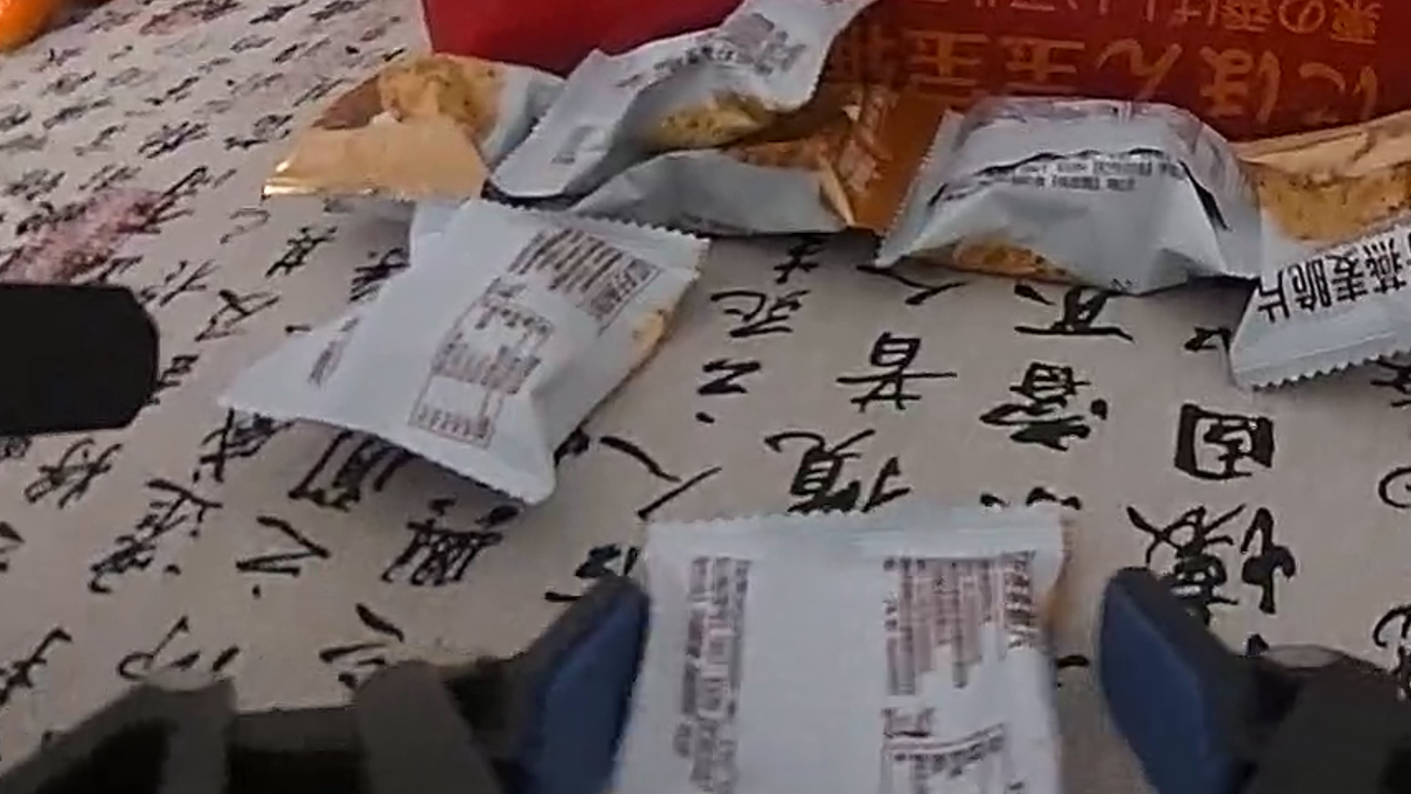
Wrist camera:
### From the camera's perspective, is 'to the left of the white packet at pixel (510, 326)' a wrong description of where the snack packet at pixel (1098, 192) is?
yes

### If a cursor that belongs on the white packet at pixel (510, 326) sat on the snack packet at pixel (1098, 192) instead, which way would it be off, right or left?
right

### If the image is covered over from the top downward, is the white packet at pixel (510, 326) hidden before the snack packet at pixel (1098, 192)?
no

